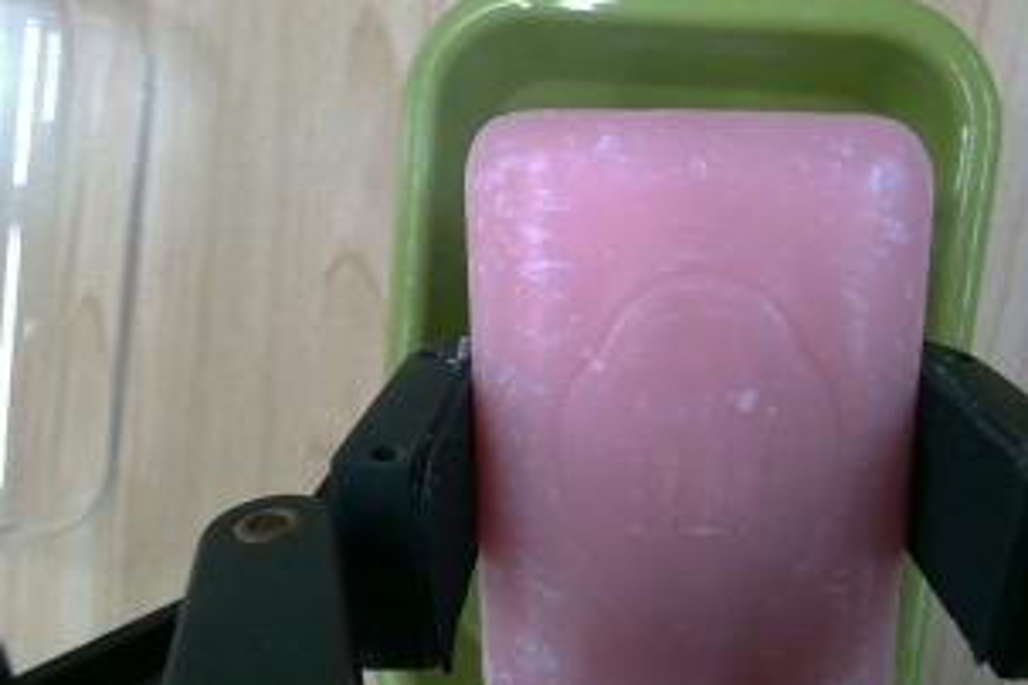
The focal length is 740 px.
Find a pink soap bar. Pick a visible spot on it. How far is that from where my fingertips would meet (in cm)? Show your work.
Where the fingertips would meet: at (673, 429), depth ≈ 11.4 cm
Pink soap bar: at (697, 242), depth ≈ 7.2 cm
Ahead = object depth - fingertip depth = 7.2 - 11.4 = -4.2 cm
Right of the fingertips ≈ -0.1 cm
Down from the fingertips ≈ -2.1 cm
Distance = √(ahead² + right² + down²) = √((-4.2)² + (-0.1)² + (-2.1)²) = 4.7 cm
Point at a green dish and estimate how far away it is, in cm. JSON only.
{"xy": [568, 45], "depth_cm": 11.7}
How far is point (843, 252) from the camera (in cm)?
7.3
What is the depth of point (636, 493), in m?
0.074
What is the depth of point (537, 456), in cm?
7.5
